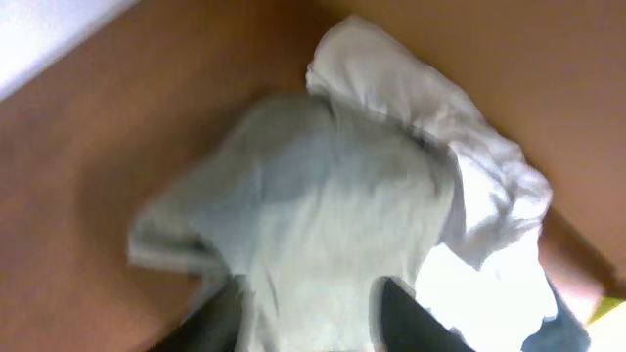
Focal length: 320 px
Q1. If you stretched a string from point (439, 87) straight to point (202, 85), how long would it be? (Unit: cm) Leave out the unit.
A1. 33.2

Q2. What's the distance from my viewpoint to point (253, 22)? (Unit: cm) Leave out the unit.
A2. 47.9

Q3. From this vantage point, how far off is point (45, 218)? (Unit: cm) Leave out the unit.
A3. 39.9

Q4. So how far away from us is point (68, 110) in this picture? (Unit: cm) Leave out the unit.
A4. 42.7

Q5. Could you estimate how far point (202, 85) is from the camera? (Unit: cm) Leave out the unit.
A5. 45.2

